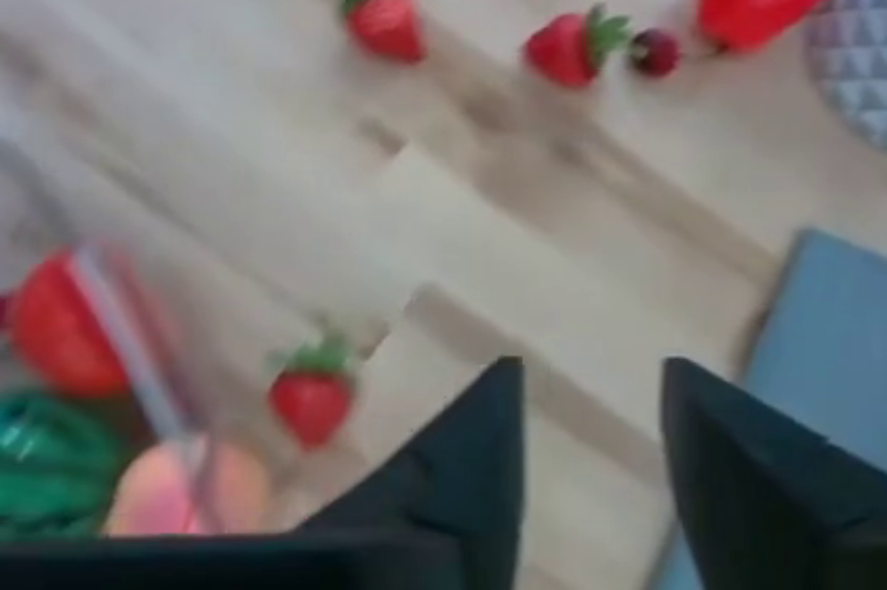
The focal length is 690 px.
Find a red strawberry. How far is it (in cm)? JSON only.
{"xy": [569, 49], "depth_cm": 29.9}
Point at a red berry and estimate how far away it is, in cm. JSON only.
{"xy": [654, 51], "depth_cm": 31.7}
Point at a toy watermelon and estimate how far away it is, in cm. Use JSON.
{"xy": [11, 473], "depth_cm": 22.1}
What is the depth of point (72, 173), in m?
0.292
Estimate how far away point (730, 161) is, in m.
0.325
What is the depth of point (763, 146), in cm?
32.8
